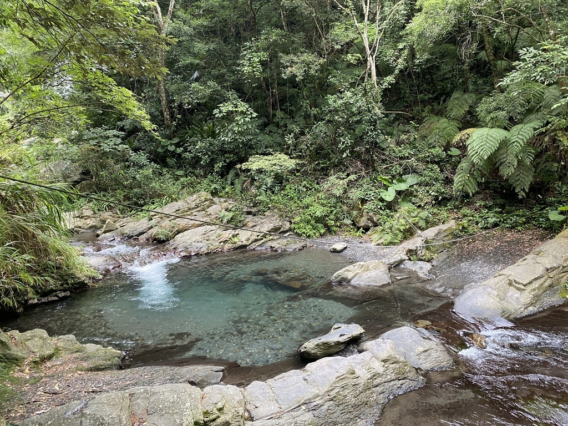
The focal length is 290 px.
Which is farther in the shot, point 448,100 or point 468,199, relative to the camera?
point 448,100

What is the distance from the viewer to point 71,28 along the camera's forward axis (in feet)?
8.52

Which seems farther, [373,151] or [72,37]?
[373,151]

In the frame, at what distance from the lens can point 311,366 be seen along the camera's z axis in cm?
288

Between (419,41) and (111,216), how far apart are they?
11.4 m

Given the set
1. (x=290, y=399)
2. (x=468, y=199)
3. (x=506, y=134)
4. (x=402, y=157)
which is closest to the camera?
(x=290, y=399)

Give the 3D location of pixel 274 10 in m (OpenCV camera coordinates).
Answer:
(-0.41, -9.02, 13.05)

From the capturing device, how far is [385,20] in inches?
391

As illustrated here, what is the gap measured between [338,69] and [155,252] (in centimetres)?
990

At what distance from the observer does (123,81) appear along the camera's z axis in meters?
14.5

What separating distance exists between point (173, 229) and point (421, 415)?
8.25 meters

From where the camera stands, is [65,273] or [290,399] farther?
[65,273]

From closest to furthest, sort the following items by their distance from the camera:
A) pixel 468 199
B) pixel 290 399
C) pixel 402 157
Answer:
pixel 290 399 → pixel 468 199 → pixel 402 157

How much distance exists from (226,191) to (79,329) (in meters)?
7.24

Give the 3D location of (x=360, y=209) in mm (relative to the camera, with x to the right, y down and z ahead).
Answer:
(2273, -107, 8711)

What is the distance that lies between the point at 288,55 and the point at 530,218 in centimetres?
983

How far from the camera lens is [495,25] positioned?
7715 millimetres

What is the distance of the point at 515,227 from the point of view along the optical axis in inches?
232

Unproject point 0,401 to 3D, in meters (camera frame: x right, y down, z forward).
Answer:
(-2.11, 1.40, 2.17)

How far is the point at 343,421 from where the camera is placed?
7.73 feet

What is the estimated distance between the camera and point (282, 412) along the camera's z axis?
2393 mm

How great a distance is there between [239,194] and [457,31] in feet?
30.2

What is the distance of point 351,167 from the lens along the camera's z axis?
9.74 meters
